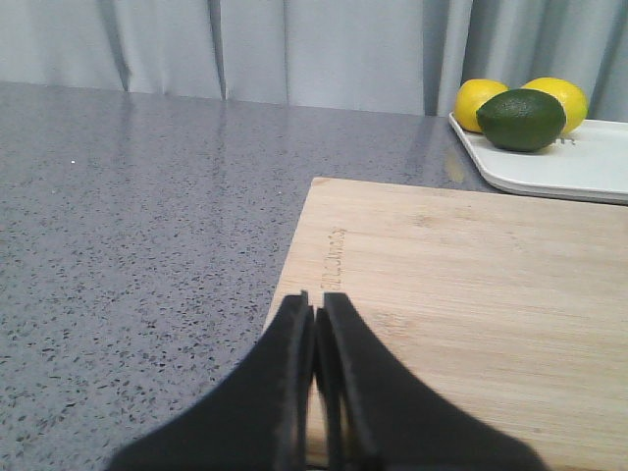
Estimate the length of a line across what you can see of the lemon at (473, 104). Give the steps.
Physical size: about 6.0 cm
Edges: (460, 125), (489, 79)
Apparent size = sqrt((489 - 460)^2 + (125 - 79)^2) = 54 px
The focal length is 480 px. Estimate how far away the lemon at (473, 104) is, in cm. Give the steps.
Distance = focal length * physical size / apparent size = 480 * 6.0 / 54 = 53.3 cm
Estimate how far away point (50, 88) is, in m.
0.673
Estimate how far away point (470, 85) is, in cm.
57.0
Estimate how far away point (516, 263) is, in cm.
27.4
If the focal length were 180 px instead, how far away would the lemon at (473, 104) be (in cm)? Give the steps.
Distance = focal length * physical size / apparent size = 180 * 6.0 / 54 = 20.0 cm
